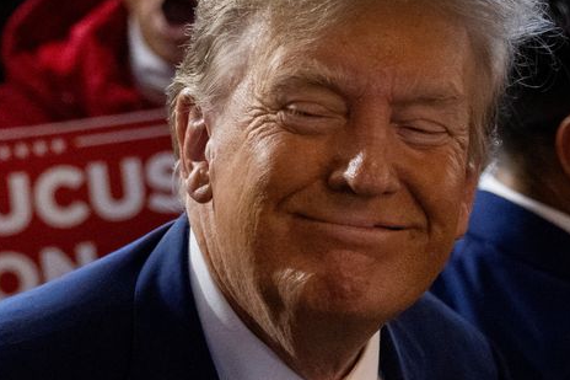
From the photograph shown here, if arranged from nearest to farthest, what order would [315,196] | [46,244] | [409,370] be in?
[315,196] → [409,370] → [46,244]

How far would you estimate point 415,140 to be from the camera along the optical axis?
158cm

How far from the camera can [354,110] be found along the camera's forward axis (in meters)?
1.54

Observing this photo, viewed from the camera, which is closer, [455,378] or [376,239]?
[376,239]

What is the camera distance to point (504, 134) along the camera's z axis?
7.45 ft

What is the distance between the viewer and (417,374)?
1.88 m

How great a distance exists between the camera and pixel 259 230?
1.54 meters

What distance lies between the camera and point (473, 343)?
2016mm

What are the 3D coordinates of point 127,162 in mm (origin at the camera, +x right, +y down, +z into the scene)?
(-306, -52, 2799)

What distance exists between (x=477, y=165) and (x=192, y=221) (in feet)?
1.15

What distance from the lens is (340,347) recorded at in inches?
64.2

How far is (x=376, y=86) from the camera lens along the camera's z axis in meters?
1.54

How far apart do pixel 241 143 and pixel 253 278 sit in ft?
0.49

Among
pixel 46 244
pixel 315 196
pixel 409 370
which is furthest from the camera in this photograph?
pixel 46 244

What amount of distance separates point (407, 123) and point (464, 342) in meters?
0.53

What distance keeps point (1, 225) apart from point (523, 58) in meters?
1.10

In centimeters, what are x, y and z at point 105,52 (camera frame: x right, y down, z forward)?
(-39, -30, 311)

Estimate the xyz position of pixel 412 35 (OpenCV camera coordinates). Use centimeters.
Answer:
(14, -17, 156)

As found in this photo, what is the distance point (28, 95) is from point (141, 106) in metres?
0.24

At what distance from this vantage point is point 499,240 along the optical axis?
2.18m

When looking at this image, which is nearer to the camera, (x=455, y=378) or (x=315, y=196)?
(x=315, y=196)

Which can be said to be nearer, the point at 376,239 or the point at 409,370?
the point at 376,239

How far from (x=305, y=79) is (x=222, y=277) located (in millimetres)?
258
